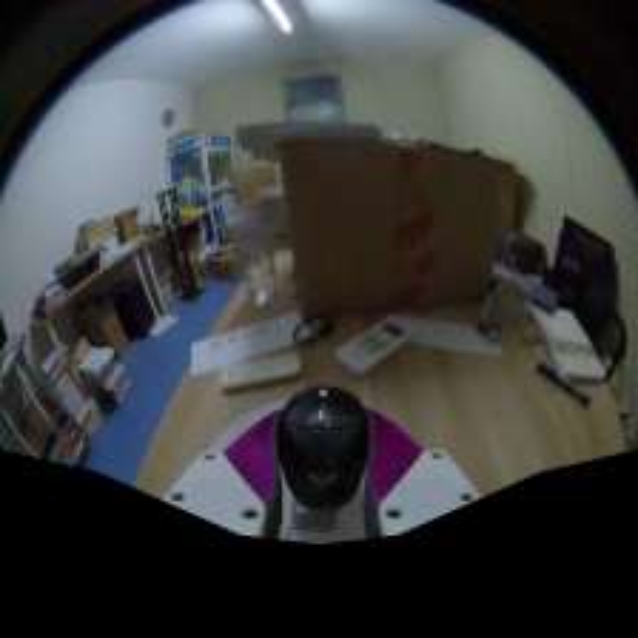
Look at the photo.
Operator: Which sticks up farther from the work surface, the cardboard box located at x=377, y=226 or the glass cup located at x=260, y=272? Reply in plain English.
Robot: Of the cardboard box located at x=377, y=226 and the glass cup located at x=260, y=272, the cardboard box is taller.
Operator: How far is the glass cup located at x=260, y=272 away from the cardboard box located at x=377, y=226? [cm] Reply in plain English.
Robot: A straight line from the glass cup located at x=260, y=272 to the cardboard box located at x=377, y=226 would be 26 cm long.
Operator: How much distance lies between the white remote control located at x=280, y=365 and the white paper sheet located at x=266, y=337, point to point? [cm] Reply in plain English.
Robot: The white remote control located at x=280, y=365 and the white paper sheet located at x=266, y=337 sit about 10 cm from each other.
